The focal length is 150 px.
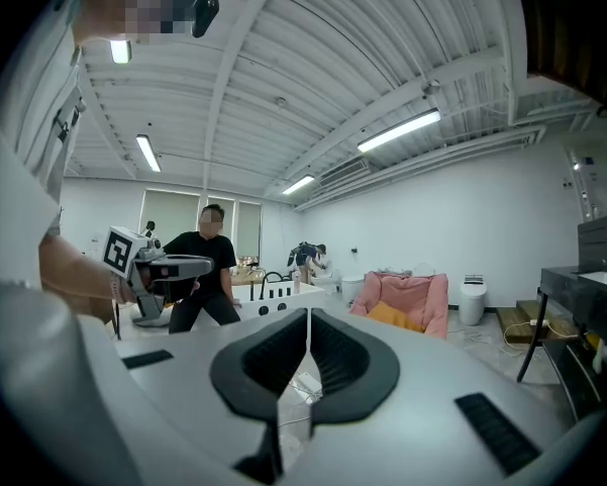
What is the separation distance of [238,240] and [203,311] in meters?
3.50

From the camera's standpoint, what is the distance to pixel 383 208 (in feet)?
9.88

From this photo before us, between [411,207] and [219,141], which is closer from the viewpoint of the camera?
[219,141]

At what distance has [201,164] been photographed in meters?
2.82

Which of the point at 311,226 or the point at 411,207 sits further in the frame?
the point at 311,226

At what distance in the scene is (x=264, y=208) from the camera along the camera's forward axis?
481.2 cm

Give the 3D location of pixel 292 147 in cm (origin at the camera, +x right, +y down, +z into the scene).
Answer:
(-21.3, -173.6, 247.4)

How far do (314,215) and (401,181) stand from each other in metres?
2.87

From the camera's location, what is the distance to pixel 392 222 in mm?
2836

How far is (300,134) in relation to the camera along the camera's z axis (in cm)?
215.1

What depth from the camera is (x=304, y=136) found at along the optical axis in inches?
86.34

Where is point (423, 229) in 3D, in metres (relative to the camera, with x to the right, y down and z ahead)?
(2.174, -0.222, 2.311)

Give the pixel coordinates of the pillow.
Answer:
[397, 317]

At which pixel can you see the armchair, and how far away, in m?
(429, 289), 0.874 m

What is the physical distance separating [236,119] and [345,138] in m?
1.64

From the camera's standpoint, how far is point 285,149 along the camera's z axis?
8.282 feet

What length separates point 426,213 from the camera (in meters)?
2.27

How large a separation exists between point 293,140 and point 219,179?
245.6cm

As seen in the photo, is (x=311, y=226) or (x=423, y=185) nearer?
(x=423, y=185)
